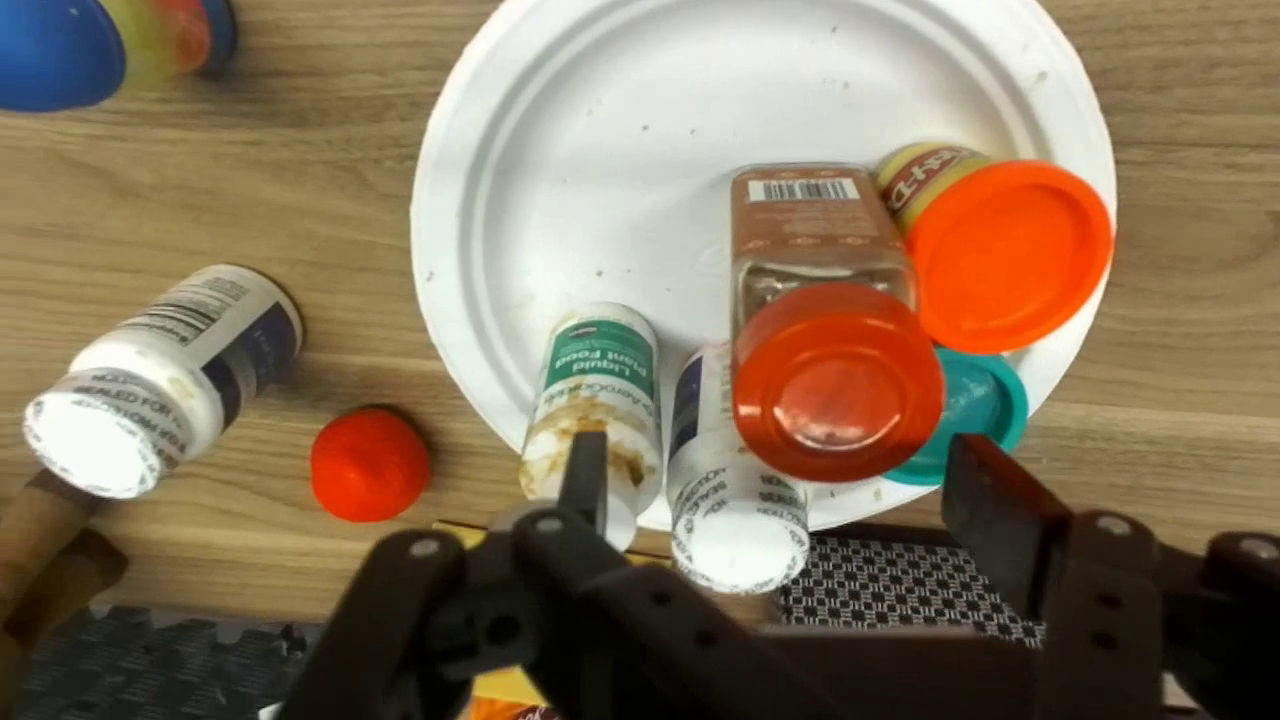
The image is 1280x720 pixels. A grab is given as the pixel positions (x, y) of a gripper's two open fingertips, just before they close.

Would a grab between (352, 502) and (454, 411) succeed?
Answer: Yes

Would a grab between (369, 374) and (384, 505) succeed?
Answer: Yes

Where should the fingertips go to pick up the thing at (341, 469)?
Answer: [[382, 369], [418, 512]]

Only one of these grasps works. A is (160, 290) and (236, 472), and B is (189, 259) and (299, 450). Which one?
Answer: A

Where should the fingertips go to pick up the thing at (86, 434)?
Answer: [[67, 312], [246, 455]]

